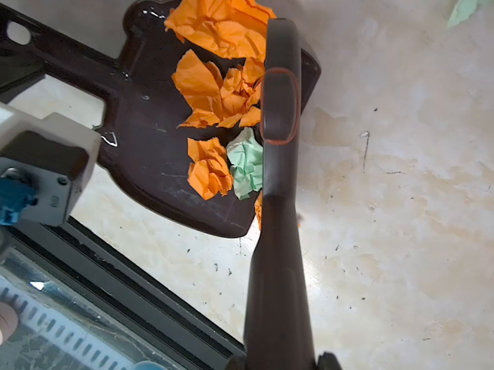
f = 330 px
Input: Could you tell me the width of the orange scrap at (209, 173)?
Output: Approximately 1.3 inches
